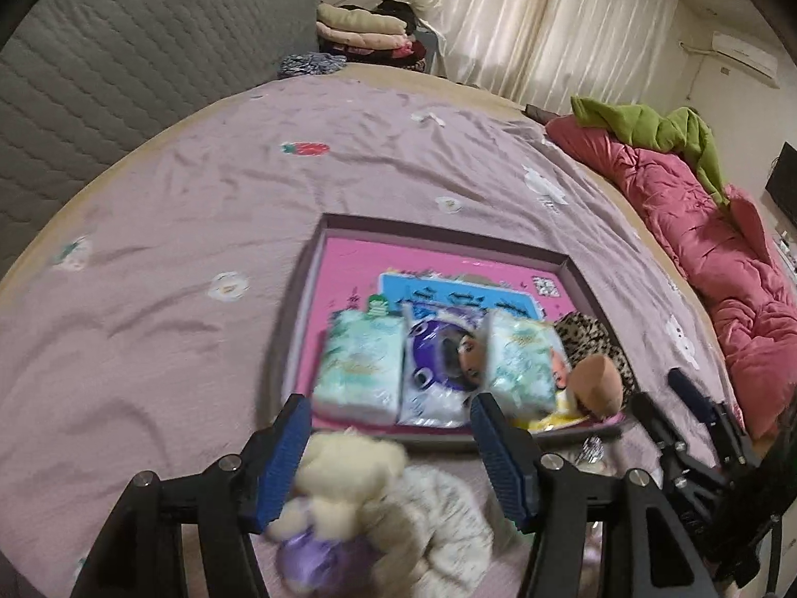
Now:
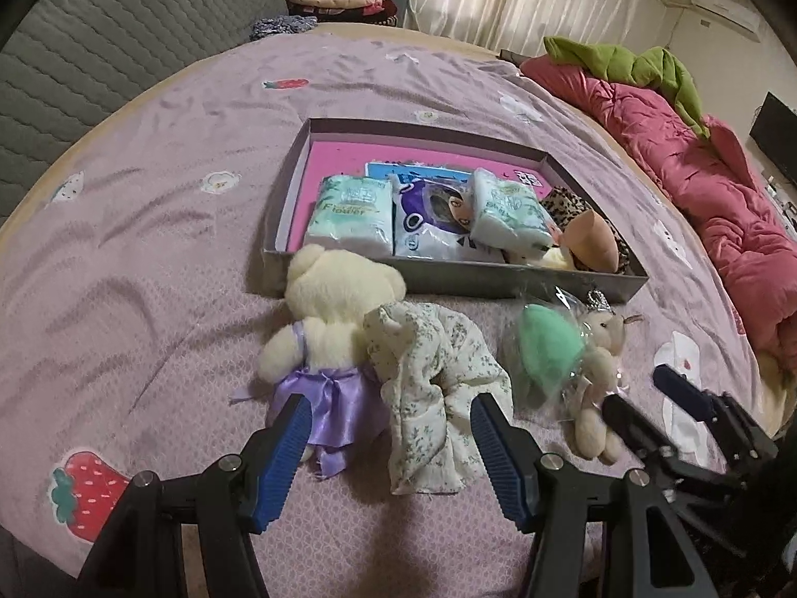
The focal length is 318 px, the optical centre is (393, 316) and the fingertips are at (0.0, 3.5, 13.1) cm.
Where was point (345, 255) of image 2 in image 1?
[350, 441]
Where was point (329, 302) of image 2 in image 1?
[334, 488]
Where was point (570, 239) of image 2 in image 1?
[577, 384]
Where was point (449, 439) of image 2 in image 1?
[429, 585]
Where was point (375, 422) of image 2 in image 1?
[368, 574]
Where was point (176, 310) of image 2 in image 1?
[188, 447]
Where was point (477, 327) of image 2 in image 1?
[469, 489]
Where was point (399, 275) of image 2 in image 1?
[400, 452]
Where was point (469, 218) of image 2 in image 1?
[479, 369]
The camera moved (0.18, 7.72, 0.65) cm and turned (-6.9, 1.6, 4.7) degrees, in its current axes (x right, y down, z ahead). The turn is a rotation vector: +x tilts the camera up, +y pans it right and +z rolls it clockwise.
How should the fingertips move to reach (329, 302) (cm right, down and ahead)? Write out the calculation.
In image 1: (334, 488)
Lens distortion: too large to triangulate
Depth ≈ 14.2 cm
Right of the camera = (x - centre x) · depth / focal length = (329 - 393) · 14.2 / 318 = -2.9 cm
Down from the camera = (y - centre y) · depth / focal length = (302 - 316) · 14.2 / 318 = -0.6 cm
Offset = (right, down, depth) - fingertips = (-2.9, -0.6, 14.2) - (0.0, 3.5, 13.1) = (-2.9, -4.1, 1.1) cm
If I closed now, would that point be between the fingertips? no
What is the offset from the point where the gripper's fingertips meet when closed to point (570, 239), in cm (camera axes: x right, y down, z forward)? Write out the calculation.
In image 1: (577, 384)
Lens distortion: too large to triangulate
Depth ≈ 22.4 cm
Right of the camera ≈ 14.4 cm
Down from the camera ≈ -6.2 cm
Offset = (right, down, depth) - fingertips = (14.4, -6.2, 22.4) - (0.0, 3.5, 13.1) = (14.4, -9.7, 9.3) cm
If I closed now, would that point be between the fingertips? no
